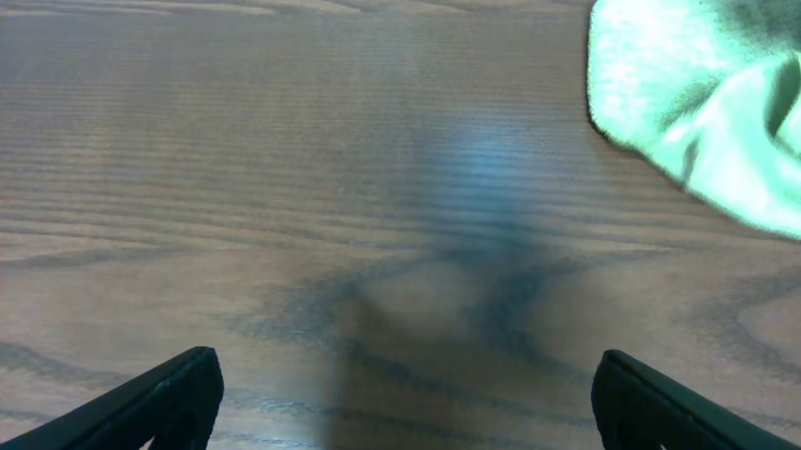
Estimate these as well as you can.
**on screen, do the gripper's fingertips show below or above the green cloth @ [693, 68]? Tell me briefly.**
The gripper's fingertips appear below the green cloth @ [693, 68] in the picture.

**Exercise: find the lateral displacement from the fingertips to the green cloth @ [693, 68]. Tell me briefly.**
For the green cloth: 18.4 centimeters right.

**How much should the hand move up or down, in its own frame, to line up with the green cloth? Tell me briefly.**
Around 5.0 centimeters up, I think.

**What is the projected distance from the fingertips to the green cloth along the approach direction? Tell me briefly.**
About 20.2 centimeters along the axis.

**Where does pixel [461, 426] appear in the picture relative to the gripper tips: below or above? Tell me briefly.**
In the picture, pixel [461, 426] is below the gripper tips.

